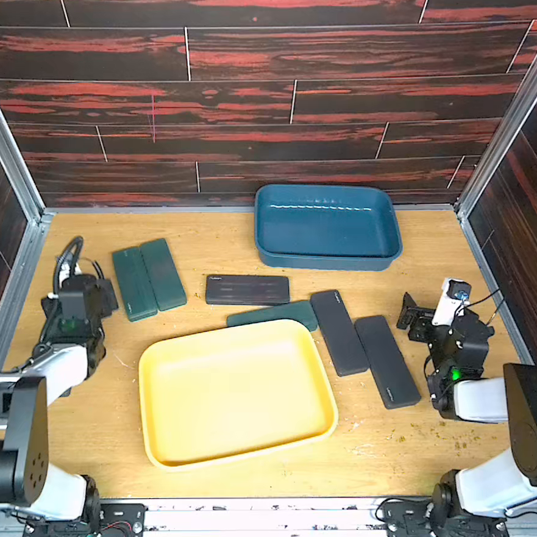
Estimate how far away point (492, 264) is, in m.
1.133
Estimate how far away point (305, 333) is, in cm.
91.6
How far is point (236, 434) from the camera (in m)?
0.855
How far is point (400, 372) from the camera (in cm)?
90.8
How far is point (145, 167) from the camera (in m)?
1.141
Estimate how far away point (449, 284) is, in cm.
80.7
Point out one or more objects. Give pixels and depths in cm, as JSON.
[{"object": "green pencil case by tray", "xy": [303, 310], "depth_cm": 102.9}, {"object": "green pencil case", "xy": [168, 293], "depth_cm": 104.9}, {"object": "yellow plastic tray", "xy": [230, 394], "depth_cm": 88.7}, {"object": "teal plastic tray", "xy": [336, 228], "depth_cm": 116.6}]
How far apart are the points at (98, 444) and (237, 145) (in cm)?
72.5
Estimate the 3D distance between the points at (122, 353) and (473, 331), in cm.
67.2
